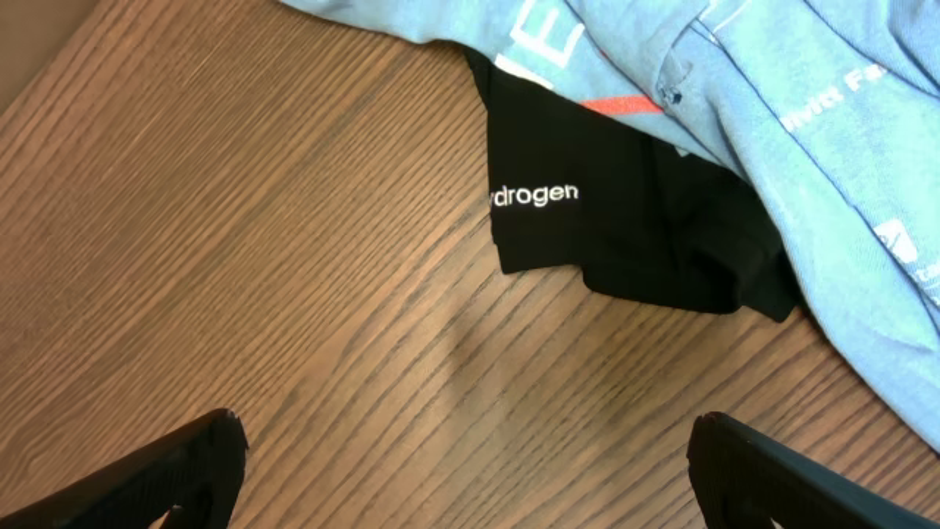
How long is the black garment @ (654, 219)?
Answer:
14.7 cm.
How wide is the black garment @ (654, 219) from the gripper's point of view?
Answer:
7.0 cm.
